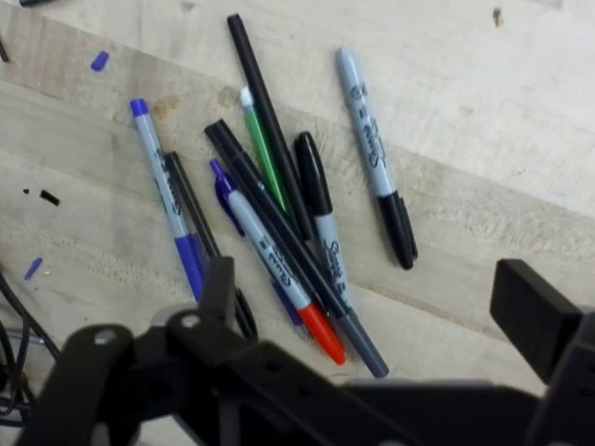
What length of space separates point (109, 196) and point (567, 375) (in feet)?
0.95

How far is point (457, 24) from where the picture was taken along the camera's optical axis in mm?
262

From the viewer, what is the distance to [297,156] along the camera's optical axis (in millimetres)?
290

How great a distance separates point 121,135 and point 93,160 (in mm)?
27

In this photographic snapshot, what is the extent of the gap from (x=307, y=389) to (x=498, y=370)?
0.929 feet

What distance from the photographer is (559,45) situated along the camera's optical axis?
0.26 m

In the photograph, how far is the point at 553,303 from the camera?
0.13 meters

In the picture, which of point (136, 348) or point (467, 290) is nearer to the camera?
point (136, 348)

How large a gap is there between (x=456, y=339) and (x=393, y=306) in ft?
0.15

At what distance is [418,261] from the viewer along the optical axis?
308 millimetres

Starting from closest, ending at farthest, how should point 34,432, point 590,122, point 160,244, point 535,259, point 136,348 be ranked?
point 34,432 < point 136,348 < point 590,122 < point 535,259 < point 160,244

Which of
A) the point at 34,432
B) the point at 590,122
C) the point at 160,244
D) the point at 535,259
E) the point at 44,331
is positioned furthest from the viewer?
the point at 44,331

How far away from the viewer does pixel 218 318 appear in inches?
4.63

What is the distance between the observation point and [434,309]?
318 millimetres

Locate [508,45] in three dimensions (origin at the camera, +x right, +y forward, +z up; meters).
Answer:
(0.112, 0.263, 0.095)

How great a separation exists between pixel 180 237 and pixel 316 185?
0.10m

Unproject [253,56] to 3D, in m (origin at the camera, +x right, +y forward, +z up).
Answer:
(-0.025, 0.273, 0.094)

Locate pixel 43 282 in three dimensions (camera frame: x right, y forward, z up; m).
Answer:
(-0.188, 0.348, -0.044)

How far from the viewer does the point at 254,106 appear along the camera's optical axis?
0.28m

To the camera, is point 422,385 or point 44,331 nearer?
point 422,385

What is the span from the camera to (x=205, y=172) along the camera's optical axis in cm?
30.5

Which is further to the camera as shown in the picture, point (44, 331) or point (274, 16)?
point (44, 331)

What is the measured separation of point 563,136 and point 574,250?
70mm
